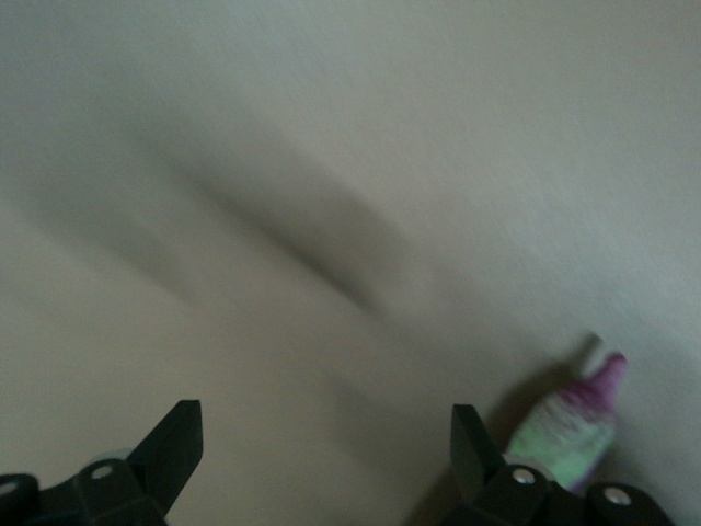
The camera sees point <161, 192> at a depth of twenty-one centimetres.
Point <451, 505> is at a depth of twenty-six centimetres.
Of point <418, 458> and point <546, 426>, the camera is farther from point <418, 458>.
Along the camera's viewing axis, point <184, 297> is twenty-three centimetres out.
Along the camera's viewing axis, point <25, 271> is twenty-three centimetres out.
The depth of point <533, 469> is eleven centimetres.
